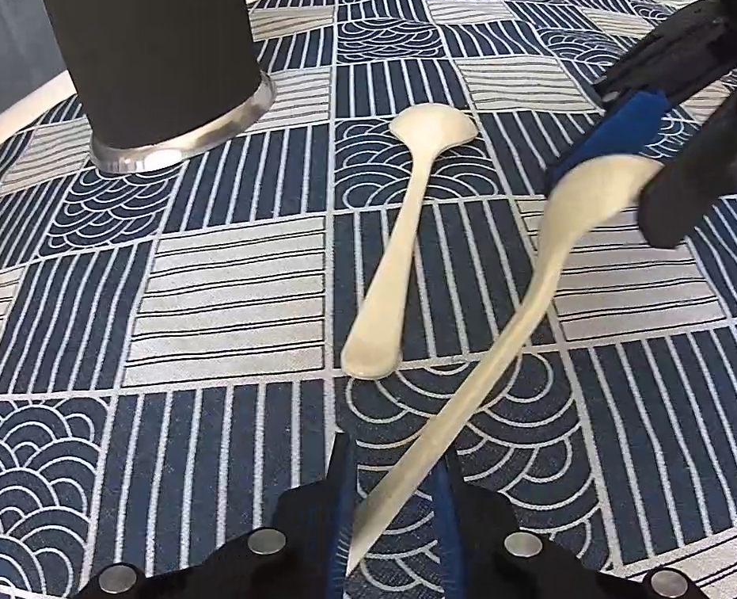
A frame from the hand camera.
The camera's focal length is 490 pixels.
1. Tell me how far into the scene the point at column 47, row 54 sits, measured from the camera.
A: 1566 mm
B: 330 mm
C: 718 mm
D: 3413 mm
B: 330 mm
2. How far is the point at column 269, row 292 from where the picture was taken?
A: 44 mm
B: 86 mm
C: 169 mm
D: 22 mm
C: 169 mm
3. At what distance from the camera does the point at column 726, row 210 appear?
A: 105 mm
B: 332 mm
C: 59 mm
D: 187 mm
D: 187 mm
